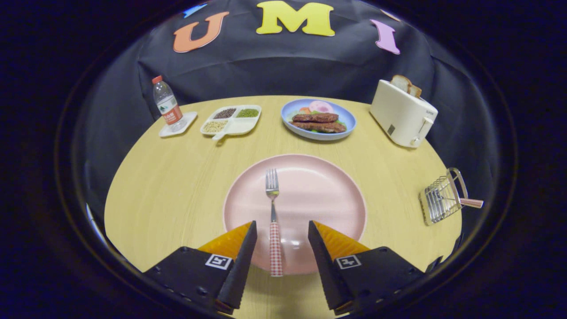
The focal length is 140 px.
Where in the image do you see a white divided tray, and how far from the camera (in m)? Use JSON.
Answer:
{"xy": [231, 121], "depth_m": 0.352}

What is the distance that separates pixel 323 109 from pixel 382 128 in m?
0.208

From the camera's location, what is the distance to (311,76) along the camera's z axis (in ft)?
1.774

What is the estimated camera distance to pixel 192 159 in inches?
11.02

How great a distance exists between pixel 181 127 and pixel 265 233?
43.1cm

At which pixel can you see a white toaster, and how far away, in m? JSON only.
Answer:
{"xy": [401, 113], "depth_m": 0.264}

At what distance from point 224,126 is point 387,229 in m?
0.441

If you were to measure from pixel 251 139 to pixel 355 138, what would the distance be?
0.873 ft

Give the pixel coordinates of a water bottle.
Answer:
(166, 103)

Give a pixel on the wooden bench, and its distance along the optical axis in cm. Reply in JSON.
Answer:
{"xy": [177, 177], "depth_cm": 24.5}

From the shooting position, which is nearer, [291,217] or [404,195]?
[291,217]

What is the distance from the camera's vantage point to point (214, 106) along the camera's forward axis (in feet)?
1.525

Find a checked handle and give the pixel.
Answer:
(471, 203)

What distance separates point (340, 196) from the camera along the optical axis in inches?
8.42

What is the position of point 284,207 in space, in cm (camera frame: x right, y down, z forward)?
(-0.4, 7.6, 20.3)

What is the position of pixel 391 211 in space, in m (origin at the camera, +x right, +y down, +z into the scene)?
(0.192, 0.102, 0.195)

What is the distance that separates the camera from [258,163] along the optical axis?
0.230 metres

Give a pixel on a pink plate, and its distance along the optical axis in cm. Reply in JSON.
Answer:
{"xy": [328, 195], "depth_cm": 21.7}

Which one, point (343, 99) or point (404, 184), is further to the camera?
point (343, 99)

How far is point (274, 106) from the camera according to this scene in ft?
1.469

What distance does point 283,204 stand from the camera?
207 mm

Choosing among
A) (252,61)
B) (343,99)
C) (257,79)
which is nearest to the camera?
(252,61)

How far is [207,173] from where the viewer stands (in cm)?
25.7
